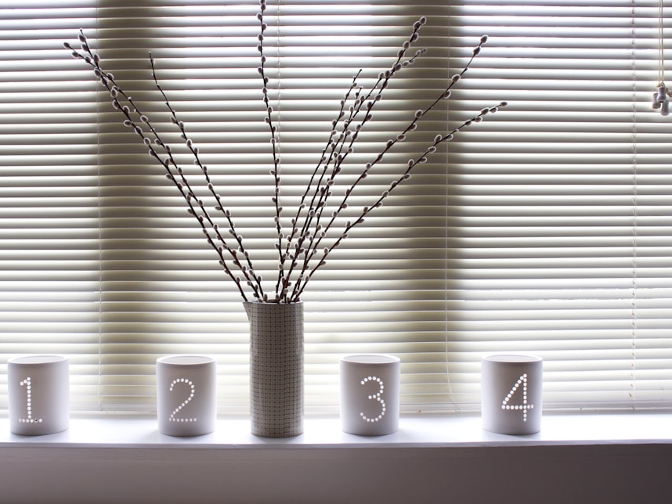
Width-wise, the white ceramic candle holder near (38, 394) comes in at 74 mm.
Width-wise, the gray patterned vase near (276, 369) comes in at 64 mm.
Based on the photo, the length of the candle holder rim near (511, 358) is estimated at 79 mm.
The estimate for the length of the gray patterned vase near (276, 369) is 165 mm.
